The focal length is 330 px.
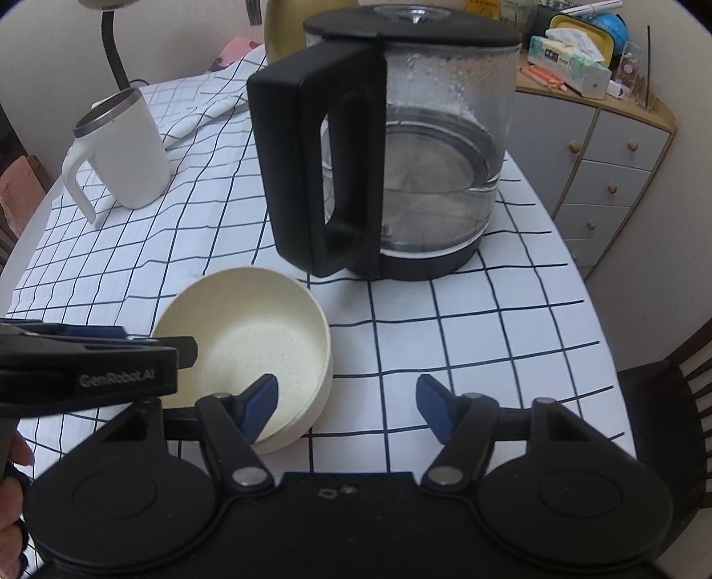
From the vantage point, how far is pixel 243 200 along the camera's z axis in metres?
0.317

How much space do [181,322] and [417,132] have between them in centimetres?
18.0

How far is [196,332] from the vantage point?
195 mm

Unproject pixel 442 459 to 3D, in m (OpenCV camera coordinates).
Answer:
(0.020, 0.033, 0.062)

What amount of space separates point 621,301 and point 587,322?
860mm

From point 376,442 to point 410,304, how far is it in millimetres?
102

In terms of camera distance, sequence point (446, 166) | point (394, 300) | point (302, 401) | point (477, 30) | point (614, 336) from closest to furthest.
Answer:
point (477, 30) → point (446, 166) → point (302, 401) → point (394, 300) → point (614, 336)

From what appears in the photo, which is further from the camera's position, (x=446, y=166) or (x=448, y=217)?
(x=448, y=217)

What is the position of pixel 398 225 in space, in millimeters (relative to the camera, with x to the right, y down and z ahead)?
(31, -50, 208)

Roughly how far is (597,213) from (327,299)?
831 millimetres

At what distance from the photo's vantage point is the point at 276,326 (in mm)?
212

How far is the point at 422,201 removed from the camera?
195 millimetres

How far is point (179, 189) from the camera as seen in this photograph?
13.36 inches

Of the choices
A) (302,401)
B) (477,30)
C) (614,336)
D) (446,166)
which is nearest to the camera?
(477,30)

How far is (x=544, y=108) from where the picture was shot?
0.445 metres

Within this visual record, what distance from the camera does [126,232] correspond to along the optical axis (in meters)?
0.316

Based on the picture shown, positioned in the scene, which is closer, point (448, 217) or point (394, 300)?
point (448, 217)

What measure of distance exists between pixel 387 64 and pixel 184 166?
0.347 metres

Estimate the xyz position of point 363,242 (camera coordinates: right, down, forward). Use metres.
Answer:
(0.008, -0.037, 0.202)

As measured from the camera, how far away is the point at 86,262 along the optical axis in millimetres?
298

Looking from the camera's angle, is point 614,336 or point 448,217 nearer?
point 448,217

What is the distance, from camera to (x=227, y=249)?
28.2cm

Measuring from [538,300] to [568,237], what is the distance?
0.714 m
